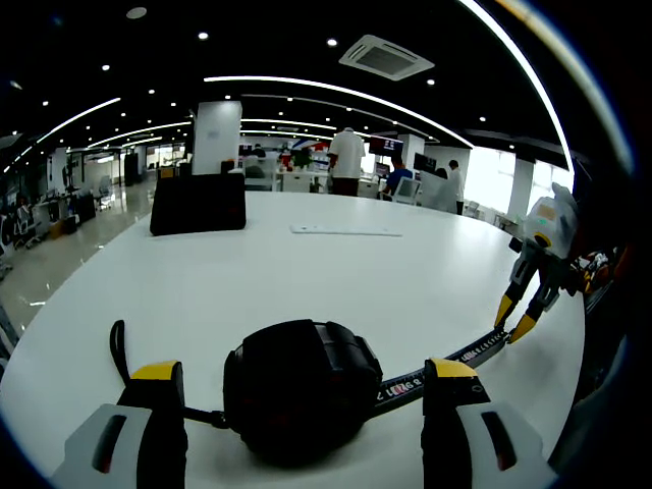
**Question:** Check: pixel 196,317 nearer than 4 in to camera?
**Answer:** no

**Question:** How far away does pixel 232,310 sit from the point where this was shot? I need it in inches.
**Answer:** 8.7

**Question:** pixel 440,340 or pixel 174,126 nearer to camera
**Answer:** pixel 440,340

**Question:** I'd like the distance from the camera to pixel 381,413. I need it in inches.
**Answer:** 5.0

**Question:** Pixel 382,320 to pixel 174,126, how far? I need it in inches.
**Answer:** 278.3

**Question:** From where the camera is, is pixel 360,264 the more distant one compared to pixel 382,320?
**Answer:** yes

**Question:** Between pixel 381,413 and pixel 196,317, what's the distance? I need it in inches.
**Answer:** 7.9

